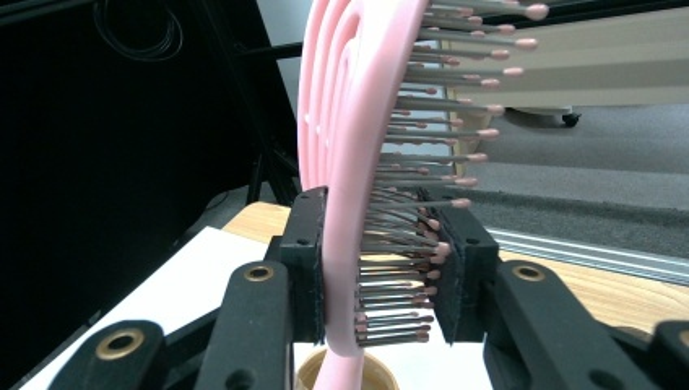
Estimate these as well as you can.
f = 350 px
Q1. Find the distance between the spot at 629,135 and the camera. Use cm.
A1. 148.6 centimeters.

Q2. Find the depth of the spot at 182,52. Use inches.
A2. 51.9 inches.

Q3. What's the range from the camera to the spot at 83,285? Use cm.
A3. 115.9 centimeters.

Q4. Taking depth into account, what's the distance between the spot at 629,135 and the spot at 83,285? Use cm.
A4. 216.9 centimeters.

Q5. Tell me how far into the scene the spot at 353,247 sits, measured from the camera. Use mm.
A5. 68 millimeters.

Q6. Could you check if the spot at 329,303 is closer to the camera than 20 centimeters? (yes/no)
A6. Yes.

